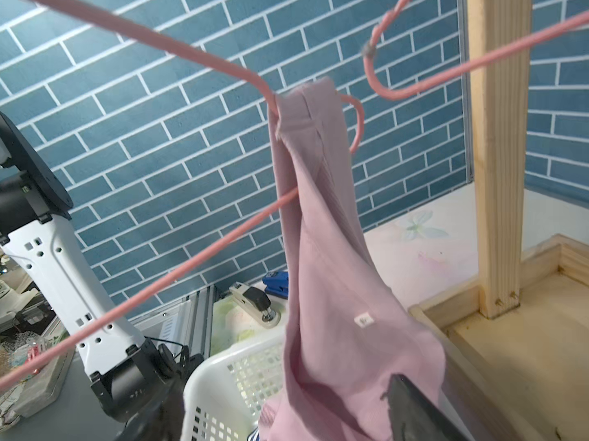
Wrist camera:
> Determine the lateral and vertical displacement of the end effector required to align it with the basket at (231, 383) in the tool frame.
Left by 6.3 cm, down by 23.0 cm.
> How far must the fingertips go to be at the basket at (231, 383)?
~29.2 cm.
